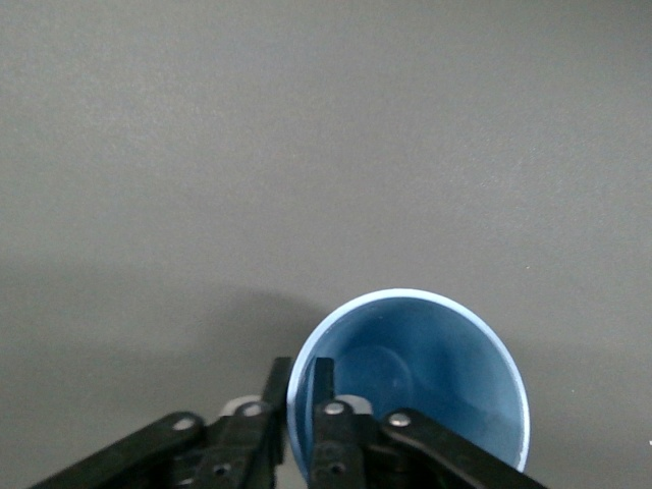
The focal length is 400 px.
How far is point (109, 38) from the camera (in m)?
0.213
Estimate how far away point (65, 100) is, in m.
0.213
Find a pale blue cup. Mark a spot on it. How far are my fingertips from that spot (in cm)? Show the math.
Where the fingertips would meet: at (304, 398), depth ~ 16.4 cm
Pale blue cup: at (405, 346), depth ~ 20.4 cm
Ahead = object depth - fingertip depth = 20.4 - 16.4 = 4.0 cm
Right of the fingertips ~ 5.0 cm
Down from the fingertips ~ -1.2 cm
Total distance = sqrt(ahead**2 + right**2 + down**2) = sqrt(4.0**2 + 5.0**2 + (-1.2)**2) = 6.5 cm
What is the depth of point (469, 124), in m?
0.233
